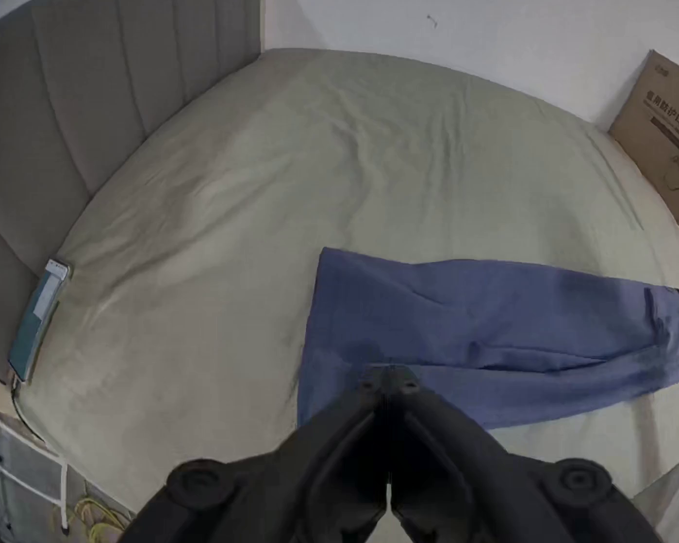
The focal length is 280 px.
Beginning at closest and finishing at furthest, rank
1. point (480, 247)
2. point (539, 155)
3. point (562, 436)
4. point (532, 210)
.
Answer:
1. point (562, 436)
2. point (480, 247)
3. point (532, 210)
4. point (539, 155)

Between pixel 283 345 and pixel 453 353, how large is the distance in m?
0.14

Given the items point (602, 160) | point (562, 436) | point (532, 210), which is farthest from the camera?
point (602, 160)

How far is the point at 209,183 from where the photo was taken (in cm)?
33.5

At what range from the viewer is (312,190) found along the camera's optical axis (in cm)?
32.8

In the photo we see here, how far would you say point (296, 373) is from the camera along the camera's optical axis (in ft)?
0.69

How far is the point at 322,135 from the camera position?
1.321 ft

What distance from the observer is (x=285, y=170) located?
0.35 metres

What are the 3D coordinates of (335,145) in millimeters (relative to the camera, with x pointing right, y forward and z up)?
(-11, 385, 186)

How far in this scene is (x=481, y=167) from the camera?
38.1 cm

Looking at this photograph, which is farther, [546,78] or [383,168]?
[546,78]

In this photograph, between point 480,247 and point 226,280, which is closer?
point 226,280

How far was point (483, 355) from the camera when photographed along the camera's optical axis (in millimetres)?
217

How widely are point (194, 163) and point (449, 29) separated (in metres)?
0.90

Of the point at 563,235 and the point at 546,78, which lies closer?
the point at 563,235

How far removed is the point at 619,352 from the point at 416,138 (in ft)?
1.44

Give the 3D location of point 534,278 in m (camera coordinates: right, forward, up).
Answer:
(0.219, 0.259, -0.011)

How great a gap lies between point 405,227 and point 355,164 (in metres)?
0.13

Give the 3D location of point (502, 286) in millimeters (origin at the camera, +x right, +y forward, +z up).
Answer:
(170, 255, -17)

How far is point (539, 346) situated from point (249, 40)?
1016 mm

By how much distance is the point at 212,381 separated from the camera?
0.20 metres

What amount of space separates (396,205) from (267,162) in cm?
18.8

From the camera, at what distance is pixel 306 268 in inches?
10.50
